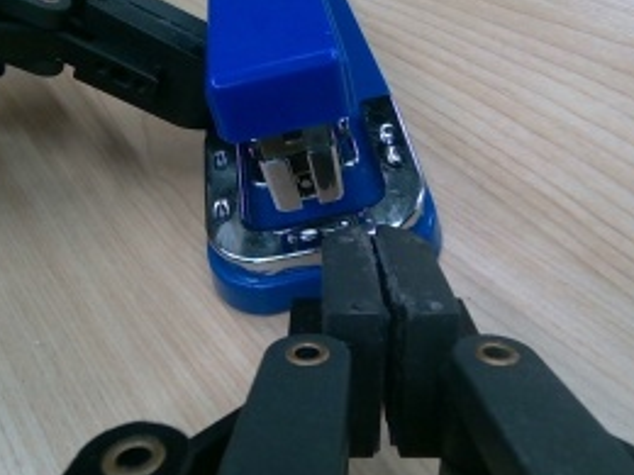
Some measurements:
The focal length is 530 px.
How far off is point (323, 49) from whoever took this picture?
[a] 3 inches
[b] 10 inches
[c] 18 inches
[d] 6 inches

[a] 3 inches

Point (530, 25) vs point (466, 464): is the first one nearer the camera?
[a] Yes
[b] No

[b] No

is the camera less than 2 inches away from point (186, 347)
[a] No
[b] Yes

[a] No

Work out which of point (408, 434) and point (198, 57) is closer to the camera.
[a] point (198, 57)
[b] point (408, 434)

[b] point (408, 434)

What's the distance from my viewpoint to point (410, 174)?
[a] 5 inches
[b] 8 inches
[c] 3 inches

[a] 5 inches

